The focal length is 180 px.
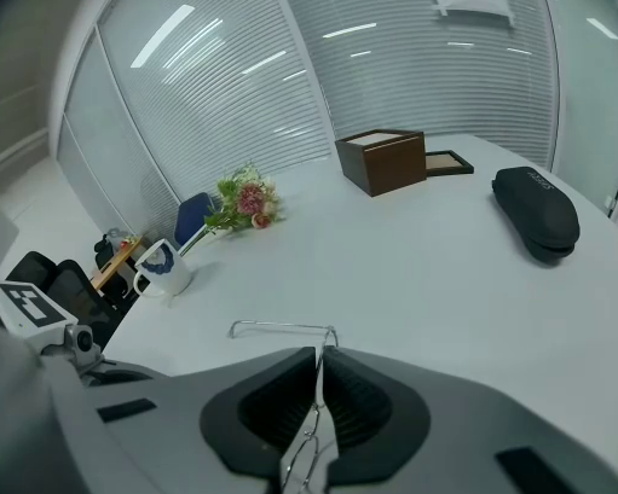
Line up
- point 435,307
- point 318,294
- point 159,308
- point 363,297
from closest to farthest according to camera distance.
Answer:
point 435,307 → point 363,297 → point 318,294 → point 159,308

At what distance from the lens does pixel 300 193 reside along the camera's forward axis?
18.91 inches

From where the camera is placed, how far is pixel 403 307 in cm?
14.9

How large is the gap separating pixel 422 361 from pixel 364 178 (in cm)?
31.0

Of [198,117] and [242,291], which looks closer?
[242,291]

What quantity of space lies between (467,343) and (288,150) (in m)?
0.87

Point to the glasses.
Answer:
(318, 401)

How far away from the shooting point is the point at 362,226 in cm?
27.0

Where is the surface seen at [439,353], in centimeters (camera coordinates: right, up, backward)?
(9.9, -8.0, -10.7)

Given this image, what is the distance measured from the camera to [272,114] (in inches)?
26.97

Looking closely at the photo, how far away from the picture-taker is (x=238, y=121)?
2.383ft

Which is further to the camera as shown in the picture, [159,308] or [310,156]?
[310,156]

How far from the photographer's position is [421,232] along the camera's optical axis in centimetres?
21.4

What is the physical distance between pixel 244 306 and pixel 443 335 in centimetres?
21.9

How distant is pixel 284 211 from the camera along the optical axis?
42.0 centimetres

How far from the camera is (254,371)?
0.07m

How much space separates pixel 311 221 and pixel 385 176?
0.525ft

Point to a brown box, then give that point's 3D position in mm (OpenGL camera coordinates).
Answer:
(380, 160), at (123, 154, -293)

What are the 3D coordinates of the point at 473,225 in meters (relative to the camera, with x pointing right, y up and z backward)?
(0.213, 0.032, -0.187)
